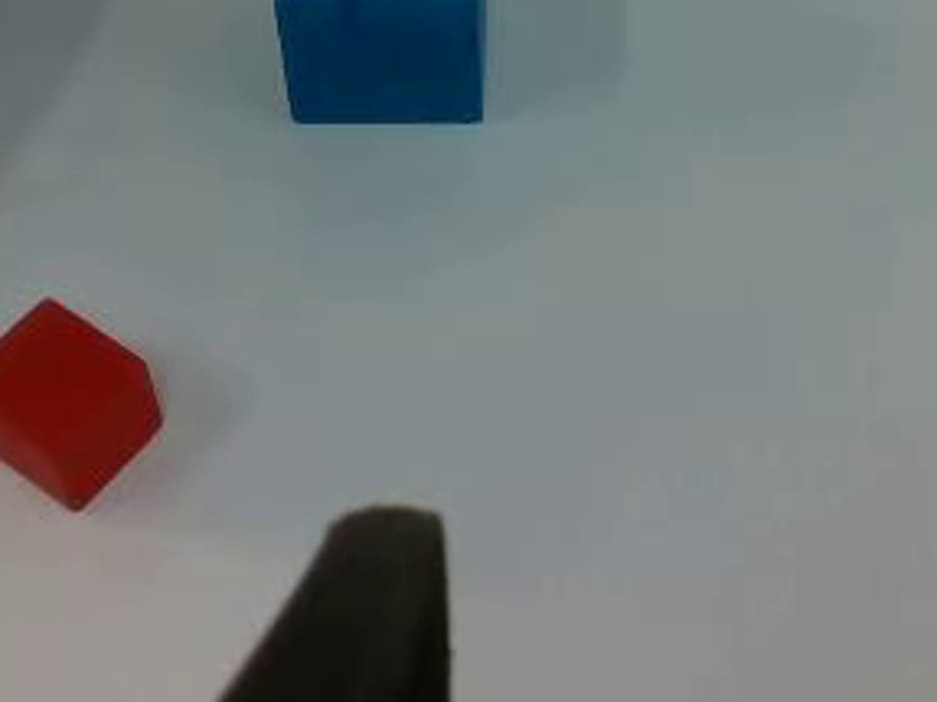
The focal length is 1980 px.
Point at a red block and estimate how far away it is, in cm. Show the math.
Location: (60, 399)
Opposite edges: (0, 340), (123, 462)
Size in pixels = √((123 − 0)² + (462 − 340)²) = 173 px
True size ≈ 3.8 cm
Depth = focal length × true size / size in pixels = 1980 × 3.8 / 173 = 43.5 cm
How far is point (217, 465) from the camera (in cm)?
44.5
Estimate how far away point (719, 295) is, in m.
0.475
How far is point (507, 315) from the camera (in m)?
0.472
